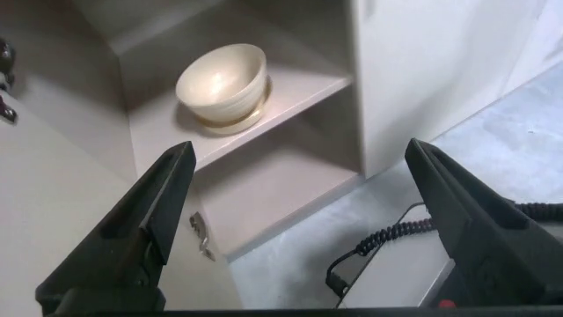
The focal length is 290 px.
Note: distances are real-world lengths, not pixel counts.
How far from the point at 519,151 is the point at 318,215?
1.890 feet

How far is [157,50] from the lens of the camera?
0.70 meters

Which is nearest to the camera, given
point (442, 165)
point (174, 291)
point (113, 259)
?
point (113, 259)

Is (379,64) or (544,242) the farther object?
(379,64)

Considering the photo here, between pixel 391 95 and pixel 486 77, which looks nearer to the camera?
pixel 391 95

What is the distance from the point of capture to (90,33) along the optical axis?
645 mm

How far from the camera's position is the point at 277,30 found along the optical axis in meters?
0.62

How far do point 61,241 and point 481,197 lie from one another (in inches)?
12.19

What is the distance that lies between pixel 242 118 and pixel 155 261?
15.39 inches

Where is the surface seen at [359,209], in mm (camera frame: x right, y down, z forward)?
(218, 130, 795)

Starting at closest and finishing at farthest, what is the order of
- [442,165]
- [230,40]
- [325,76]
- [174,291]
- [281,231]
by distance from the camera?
[442,165] → [174,291] → [325,76] → [230,40] → [281,231]

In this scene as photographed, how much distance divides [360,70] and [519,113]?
2.272 ft

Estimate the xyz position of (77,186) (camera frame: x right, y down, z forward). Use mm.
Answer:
(-220, 27, 312)

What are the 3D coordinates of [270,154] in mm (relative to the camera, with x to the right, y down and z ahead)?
(-27, -21, 812)

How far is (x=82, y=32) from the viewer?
598mm

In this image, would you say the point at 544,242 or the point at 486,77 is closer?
the point at 544,242

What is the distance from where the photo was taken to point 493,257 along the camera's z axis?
7.6cm

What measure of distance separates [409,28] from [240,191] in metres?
0.53

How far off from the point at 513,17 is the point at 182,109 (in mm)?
670

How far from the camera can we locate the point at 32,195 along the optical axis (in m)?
0.25

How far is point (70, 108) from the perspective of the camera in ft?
1.26

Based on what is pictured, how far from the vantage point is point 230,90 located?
0.50m

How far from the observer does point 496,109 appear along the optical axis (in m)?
0.86
